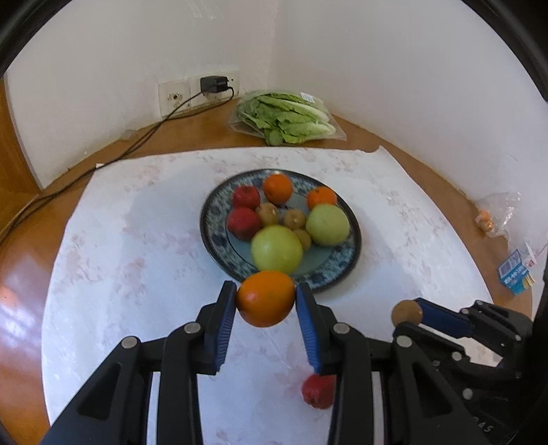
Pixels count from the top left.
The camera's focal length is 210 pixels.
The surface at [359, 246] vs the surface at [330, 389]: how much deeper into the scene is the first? roughly 10.5 centimetres
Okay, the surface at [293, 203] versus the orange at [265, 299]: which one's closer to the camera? the orange at [265, 299]
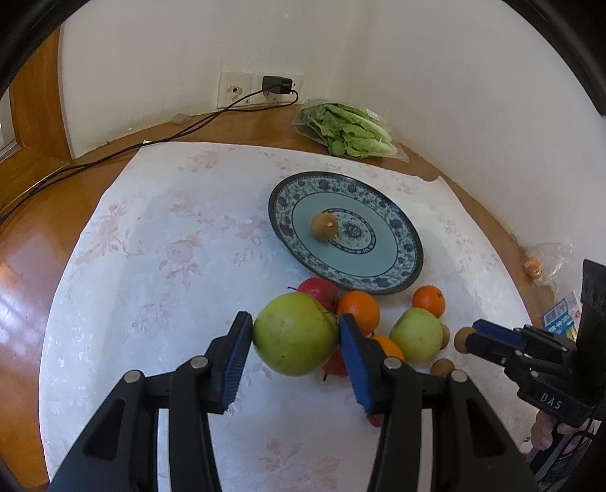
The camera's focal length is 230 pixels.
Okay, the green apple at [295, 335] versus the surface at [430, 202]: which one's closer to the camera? the green apple at [295, 335]
